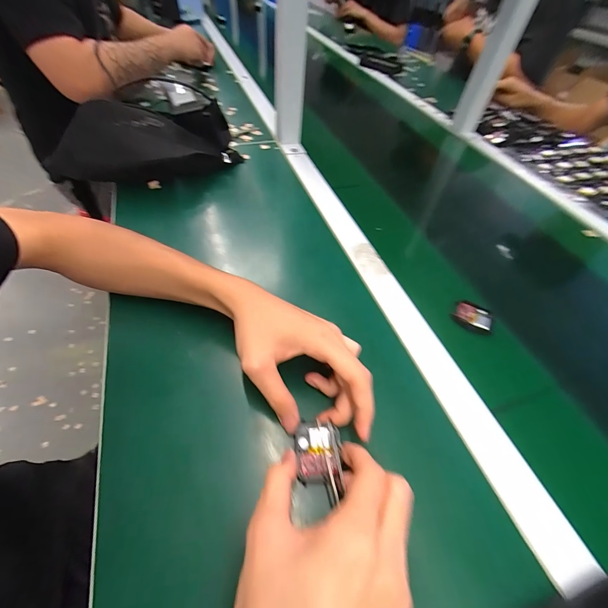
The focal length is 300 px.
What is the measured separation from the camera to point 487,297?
44.79 inches

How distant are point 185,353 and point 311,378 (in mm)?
130

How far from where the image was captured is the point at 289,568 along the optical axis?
0.162 m

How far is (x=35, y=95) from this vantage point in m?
0.683

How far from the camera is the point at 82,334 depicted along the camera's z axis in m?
1.166

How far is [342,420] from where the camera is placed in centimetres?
25.6

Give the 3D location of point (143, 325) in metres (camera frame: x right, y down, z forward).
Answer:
(-0.175, 0.024, 0.327)

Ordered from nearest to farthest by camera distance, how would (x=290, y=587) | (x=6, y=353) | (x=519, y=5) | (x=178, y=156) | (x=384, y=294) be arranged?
1. (x=290, y=587)
2. (x=384, y=294)
3. (x=178, y=156)
4. (x=519, y=5)
5. (x=6, y=353)

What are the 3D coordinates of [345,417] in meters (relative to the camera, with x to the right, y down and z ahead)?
(0.036, 0.096, 0.255)

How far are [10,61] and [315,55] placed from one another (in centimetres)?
146.5

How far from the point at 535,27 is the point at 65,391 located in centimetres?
187.6

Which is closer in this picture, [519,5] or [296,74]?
[519,5]

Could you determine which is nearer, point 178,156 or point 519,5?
point 178,156

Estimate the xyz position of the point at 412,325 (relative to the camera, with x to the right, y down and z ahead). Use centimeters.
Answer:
(12.7, 2.6, 35.2)

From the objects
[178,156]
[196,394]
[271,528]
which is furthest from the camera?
[178,156]

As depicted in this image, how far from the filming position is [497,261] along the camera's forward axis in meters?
1.075

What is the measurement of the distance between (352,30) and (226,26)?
0.790 m

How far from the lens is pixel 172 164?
1.528 feet

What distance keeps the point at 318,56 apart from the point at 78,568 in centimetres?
210.7

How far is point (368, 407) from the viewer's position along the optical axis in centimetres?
23.7

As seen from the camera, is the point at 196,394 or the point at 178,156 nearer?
the point at 196,394

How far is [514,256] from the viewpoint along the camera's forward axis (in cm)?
102.7

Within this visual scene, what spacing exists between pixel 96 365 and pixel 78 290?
0.396m
